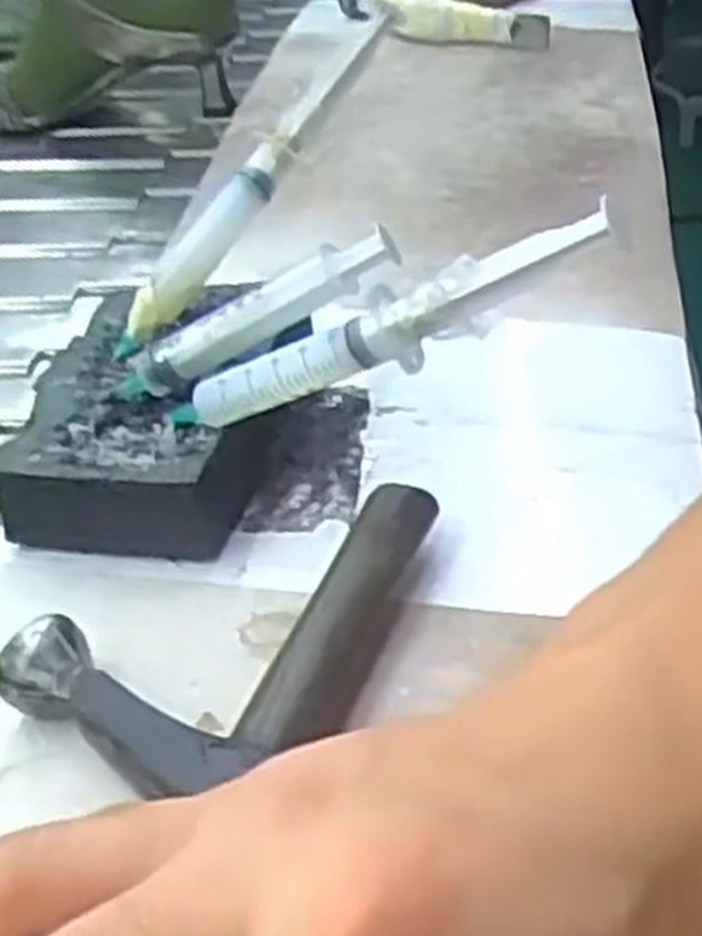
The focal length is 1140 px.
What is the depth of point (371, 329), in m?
0.34
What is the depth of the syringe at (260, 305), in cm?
38.5
